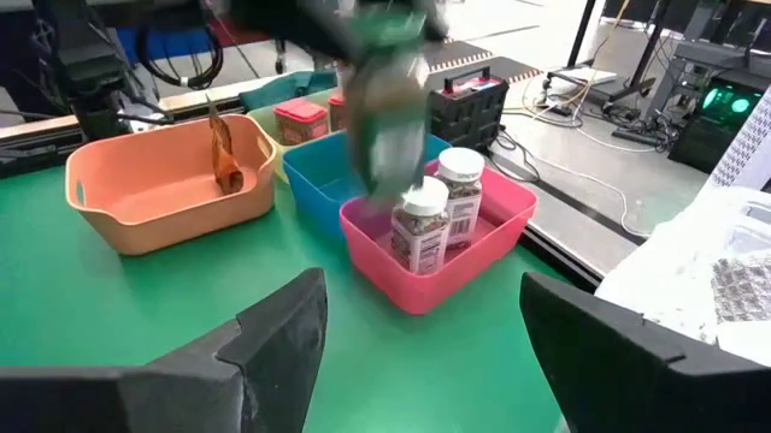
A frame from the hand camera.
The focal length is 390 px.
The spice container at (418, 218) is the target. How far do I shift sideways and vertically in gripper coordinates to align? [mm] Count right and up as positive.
(13, -66)

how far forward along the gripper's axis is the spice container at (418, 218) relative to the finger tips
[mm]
227

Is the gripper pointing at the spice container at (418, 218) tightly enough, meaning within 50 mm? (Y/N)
N

